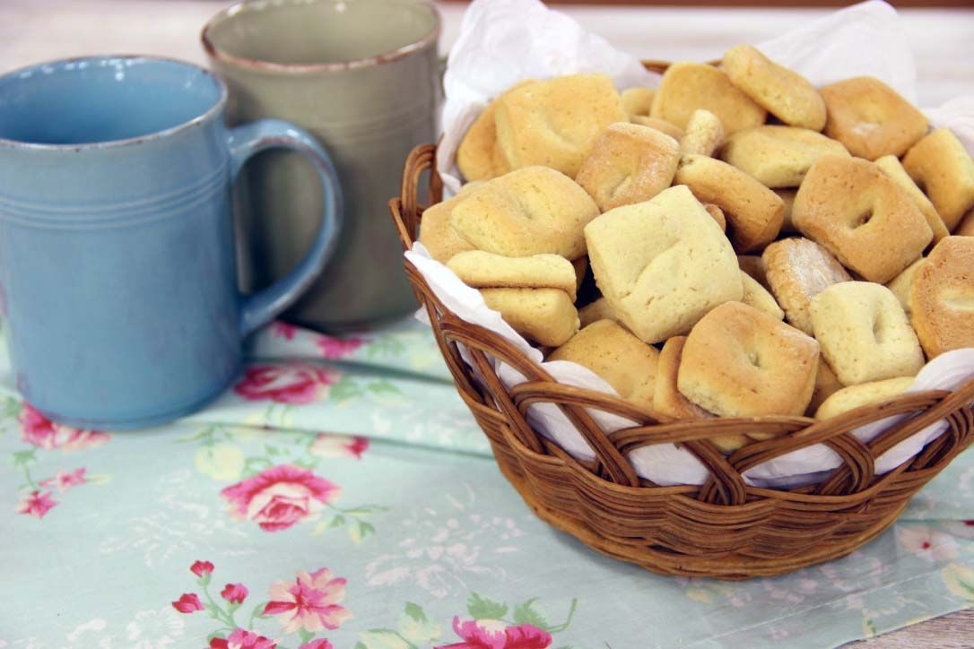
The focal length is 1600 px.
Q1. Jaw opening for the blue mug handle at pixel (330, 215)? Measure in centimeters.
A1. Close to 3.8 cm.

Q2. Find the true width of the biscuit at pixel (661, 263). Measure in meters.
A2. 0.045 m wide.

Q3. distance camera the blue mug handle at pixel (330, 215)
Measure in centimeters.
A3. It's about 53.2 cm away.

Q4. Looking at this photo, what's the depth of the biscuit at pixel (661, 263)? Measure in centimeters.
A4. 43.4 cm, roughly.

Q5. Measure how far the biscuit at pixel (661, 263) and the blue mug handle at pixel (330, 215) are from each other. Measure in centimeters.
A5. Just about 14.1 cm.

